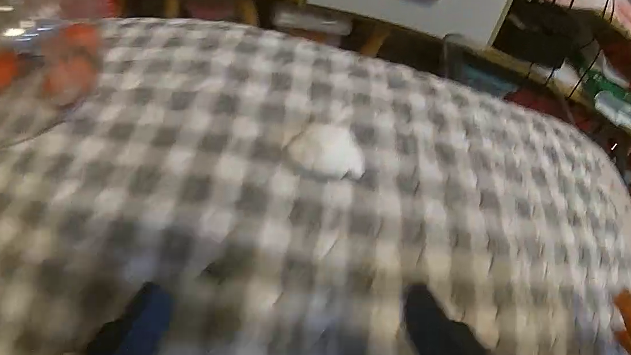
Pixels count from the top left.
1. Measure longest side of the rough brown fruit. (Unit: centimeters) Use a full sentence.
I can't find the rough brown fruit in this picture.
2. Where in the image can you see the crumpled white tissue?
<327, 151>
